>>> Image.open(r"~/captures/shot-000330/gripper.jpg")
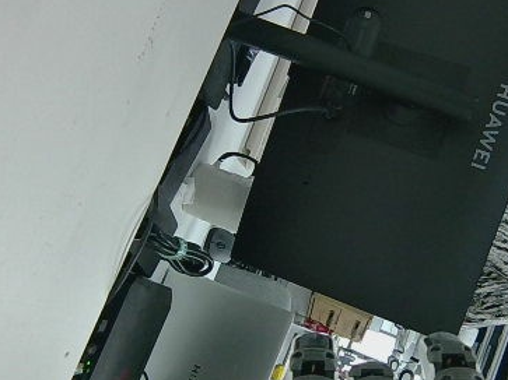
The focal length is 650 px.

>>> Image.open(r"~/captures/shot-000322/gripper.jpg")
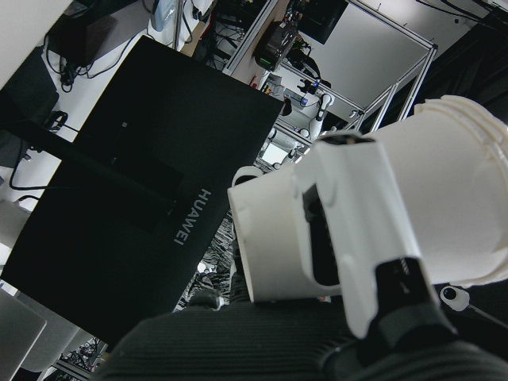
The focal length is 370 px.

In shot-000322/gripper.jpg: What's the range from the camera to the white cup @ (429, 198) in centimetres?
12.1
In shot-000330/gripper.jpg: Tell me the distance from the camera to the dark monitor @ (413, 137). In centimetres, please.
79.4
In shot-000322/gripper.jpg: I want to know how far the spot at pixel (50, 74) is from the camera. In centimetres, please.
62.5
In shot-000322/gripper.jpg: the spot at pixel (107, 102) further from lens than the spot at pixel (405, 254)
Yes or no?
Yes.
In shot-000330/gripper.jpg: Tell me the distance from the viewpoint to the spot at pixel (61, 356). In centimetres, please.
55.9
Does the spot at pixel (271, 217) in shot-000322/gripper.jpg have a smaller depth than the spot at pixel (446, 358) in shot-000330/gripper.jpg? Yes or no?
Yes.
